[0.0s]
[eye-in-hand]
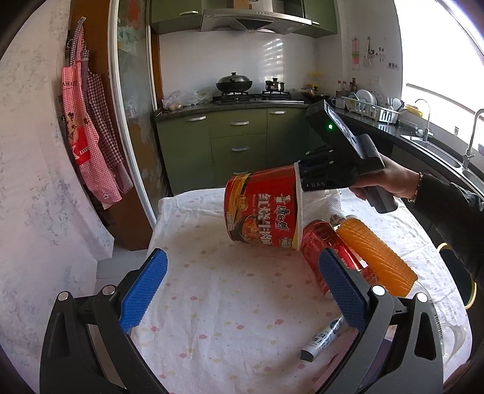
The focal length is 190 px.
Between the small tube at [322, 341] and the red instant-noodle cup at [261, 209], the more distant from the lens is the red instant-noodle cup.
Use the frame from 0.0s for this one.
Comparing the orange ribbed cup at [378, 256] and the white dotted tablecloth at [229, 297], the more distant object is the white dotted tablecloth.
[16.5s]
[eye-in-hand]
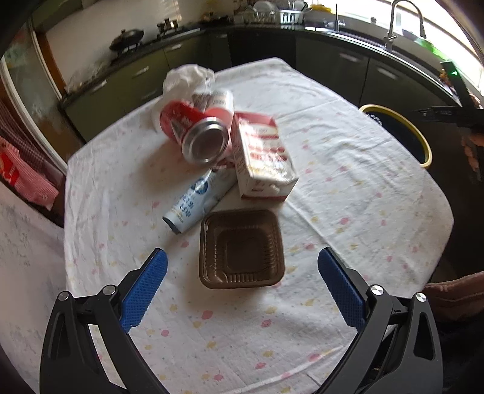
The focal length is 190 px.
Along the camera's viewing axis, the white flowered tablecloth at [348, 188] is 196 millimetres out.
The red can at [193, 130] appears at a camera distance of 188 millimetres.
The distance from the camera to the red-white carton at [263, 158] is 180 millimetres.
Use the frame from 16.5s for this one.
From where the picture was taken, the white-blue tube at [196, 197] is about 181 millimetres away.
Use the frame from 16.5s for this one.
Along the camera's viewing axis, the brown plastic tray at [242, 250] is 174 millimetres out.
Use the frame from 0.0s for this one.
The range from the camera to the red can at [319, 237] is 229 millimetres.
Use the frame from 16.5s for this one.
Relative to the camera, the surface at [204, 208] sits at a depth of 189 millimetres.
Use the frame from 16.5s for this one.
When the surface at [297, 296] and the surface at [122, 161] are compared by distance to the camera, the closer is the surface at [297, 296].
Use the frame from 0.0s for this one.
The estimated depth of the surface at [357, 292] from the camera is 65 millimetres.
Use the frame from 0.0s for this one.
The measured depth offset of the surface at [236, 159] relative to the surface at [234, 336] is 1338 millimetres.
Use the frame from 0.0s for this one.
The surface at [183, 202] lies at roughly 379 millimetres from the camera.
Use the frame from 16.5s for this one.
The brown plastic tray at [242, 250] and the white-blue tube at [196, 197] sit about 68 millimetres from each other.
